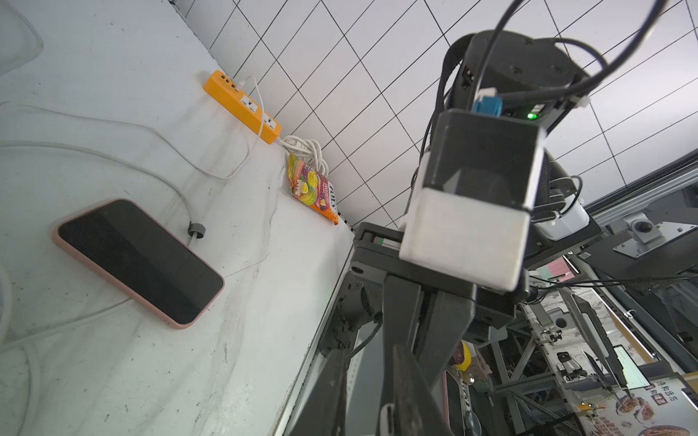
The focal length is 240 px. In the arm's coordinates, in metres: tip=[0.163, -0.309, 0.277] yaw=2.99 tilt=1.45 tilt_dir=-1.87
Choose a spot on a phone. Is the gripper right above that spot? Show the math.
Phone: at (139, 260)
Going straight down, the gripper lands: below the image
Error right in the image ≈ -0.083 m
Error up in the image ≈ 0.143 m
Image right, in the arm's axes = (cos(yaw), sin(yaw)) = (cos(2.99), sin(2.99)) = (-0.989, 0.151)
Image up, in the arm's axes = (-sin(yaw), cos(yaw)) = (-0.151, -0.989)
Move = error right × image right + error up × image up = -0.083 × (-0.989, 0.151) + 0.143 × (-0.151, -0.989) = (0.060, -0.154) m
New position = tip + move = (0.163, -0.309) + (0.060, -0.154) = (0.223, -0.463) m
Distance to move = √(0.060² + (-0.154)²) = 0.165 m
Lined up (within 0.02 m)? 0.165 ≥ 0.02, so no
